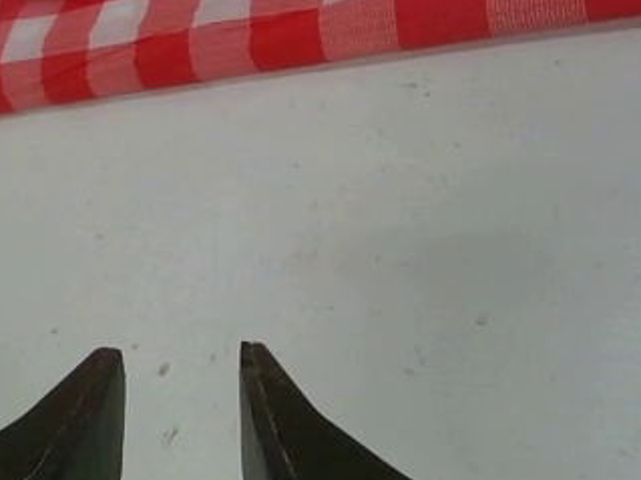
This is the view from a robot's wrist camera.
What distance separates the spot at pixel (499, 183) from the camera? 27.4cm
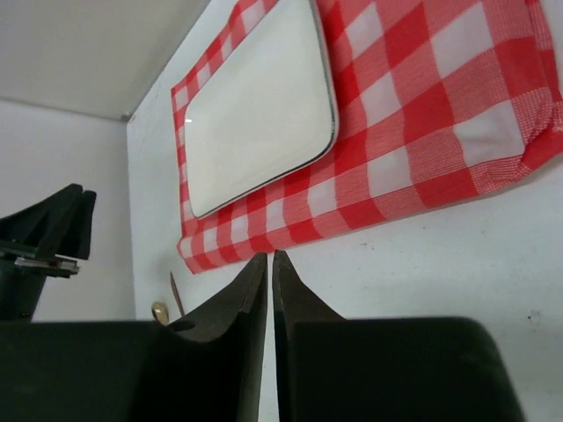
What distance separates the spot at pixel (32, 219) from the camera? 35.3cm
